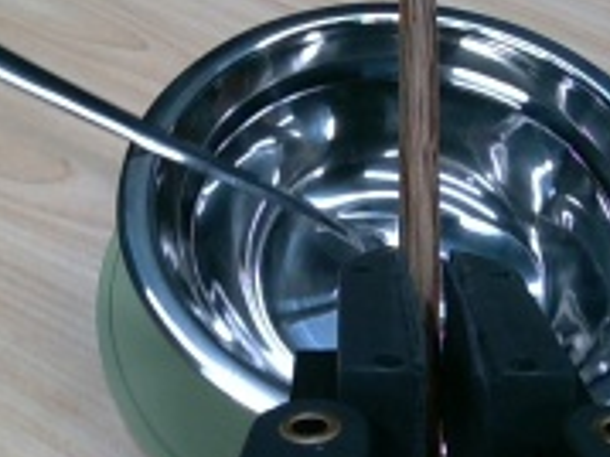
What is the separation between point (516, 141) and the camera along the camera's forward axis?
0.213m

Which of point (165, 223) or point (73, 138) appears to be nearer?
point (165, 223)

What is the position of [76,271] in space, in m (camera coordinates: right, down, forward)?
(-0.067, 0.013, 0.225)

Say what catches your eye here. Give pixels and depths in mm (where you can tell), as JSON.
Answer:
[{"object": "shiny steel bowl", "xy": [546, 138], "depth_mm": 208}, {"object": "brown wooden chopstick", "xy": [420, 49]}, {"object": "pale green saucer", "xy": [155, 393], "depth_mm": 196}]

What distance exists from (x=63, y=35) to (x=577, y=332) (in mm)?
218

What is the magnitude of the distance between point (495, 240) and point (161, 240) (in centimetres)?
9.7

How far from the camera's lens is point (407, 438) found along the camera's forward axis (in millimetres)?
77

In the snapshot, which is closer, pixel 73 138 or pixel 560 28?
pixel 73 138

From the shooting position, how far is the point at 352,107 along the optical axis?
222 mm

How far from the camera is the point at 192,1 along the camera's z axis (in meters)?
0.306

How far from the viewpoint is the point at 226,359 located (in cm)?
14.8

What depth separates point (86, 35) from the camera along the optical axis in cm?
29.3

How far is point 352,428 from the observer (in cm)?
7.1

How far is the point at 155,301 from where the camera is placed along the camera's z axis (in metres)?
0.157

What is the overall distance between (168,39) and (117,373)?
0.467 ft

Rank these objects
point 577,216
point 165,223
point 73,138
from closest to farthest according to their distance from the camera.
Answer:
1. point 165,223
2. point 577,216
3. point 73,138

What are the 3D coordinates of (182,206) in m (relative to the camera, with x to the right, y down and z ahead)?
(-0.029, -0.005, 0.183)

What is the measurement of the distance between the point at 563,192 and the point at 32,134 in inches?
6.86
